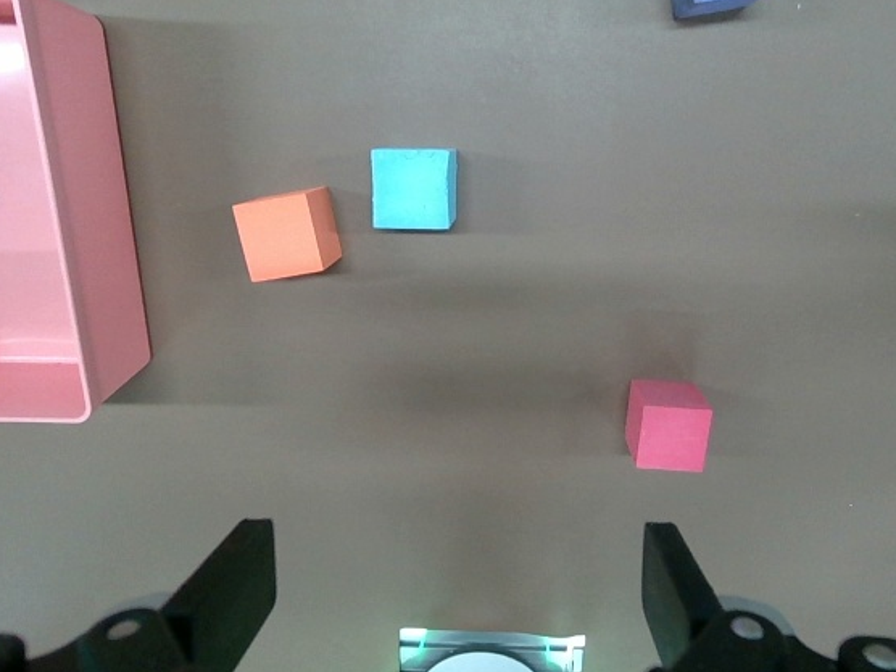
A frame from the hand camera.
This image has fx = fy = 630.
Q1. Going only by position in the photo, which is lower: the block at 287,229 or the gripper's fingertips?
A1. The gripper's fingertips are lower in the photo.

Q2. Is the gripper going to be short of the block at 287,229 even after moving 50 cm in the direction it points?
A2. no

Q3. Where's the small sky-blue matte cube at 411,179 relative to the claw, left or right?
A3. My answer: left.

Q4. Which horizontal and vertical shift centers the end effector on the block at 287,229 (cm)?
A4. Correction is 15.6 cm left and 8.9 cm up.

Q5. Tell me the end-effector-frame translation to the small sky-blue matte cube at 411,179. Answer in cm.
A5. You'd move 5.8 cm left, 12.6 cm up and 31.8 cm forward.

